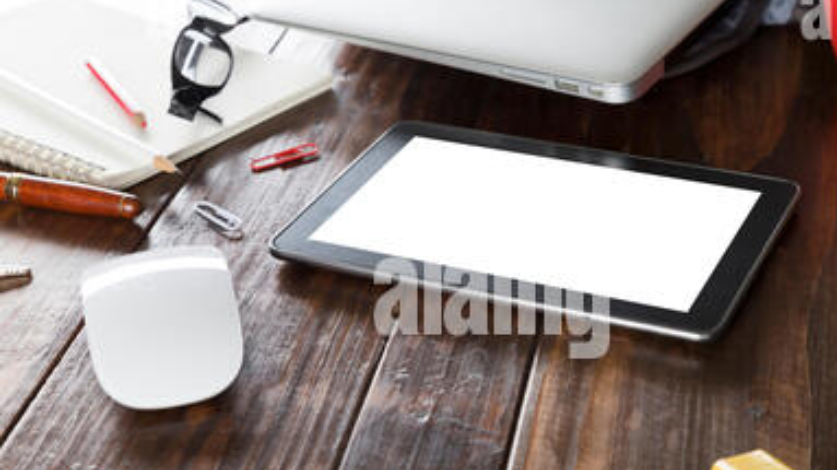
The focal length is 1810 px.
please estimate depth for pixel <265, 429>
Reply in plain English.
Seen from the camera, pixel <265, 429> lies at a depth of 0.686 m.
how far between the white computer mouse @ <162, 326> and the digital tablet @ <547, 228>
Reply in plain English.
Measured in 3D, the distance from the white computer mouse @ <162, 326> to the digital tablet @ <547, 228> is 0.167 m.
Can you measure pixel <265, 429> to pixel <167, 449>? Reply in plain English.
The vector from pixel <265, 429> to pixel <167, 449> has a length of 0.037 m.
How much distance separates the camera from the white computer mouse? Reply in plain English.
The white computer mouse has a depth from the camera of 0.695 m.
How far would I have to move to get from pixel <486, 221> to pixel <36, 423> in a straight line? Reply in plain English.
As the crow flies, pixel <486, 221> to pixel <36, 423> is 0.202 m.
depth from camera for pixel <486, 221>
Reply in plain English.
The depth of pixel <486, 221> is 0.764 m.
